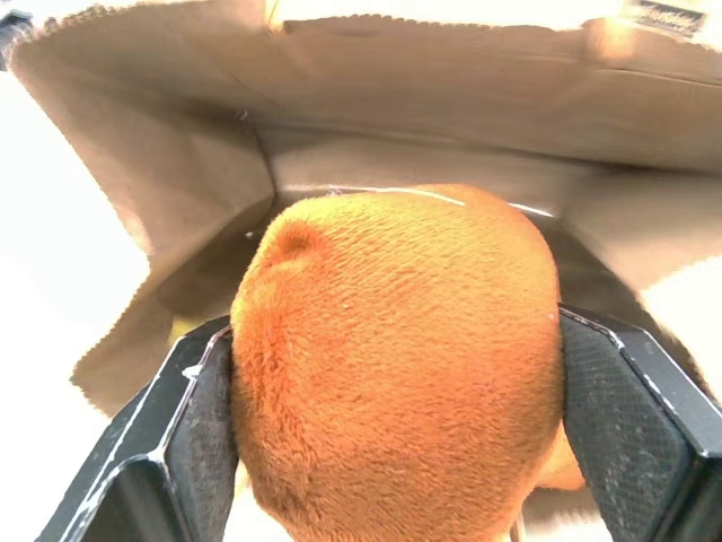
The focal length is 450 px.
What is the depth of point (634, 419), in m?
0.066
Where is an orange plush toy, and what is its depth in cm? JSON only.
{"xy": [396, 360], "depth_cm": 7.7}
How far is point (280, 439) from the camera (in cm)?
7.6
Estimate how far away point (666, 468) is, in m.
0.061
